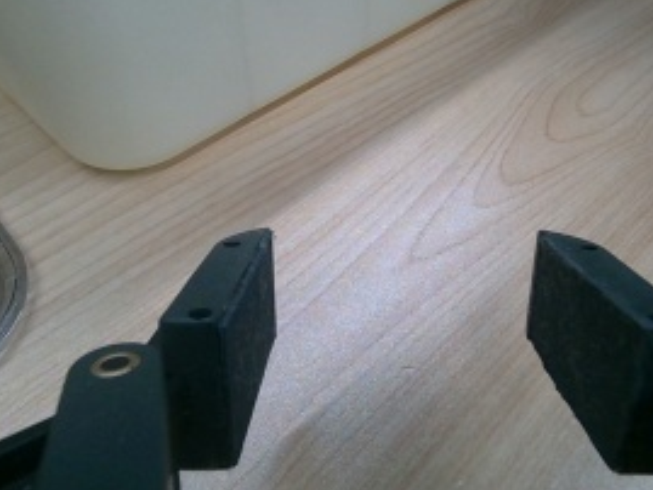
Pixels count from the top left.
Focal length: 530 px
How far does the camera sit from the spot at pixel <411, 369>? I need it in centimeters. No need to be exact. 13cm.
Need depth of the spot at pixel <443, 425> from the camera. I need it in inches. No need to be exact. 5in.
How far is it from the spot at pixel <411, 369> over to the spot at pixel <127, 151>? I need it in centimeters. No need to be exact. 11cm.
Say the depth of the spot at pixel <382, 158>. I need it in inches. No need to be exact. 7in.
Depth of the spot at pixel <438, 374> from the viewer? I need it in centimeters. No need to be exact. 13cm.
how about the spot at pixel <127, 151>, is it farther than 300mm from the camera No.
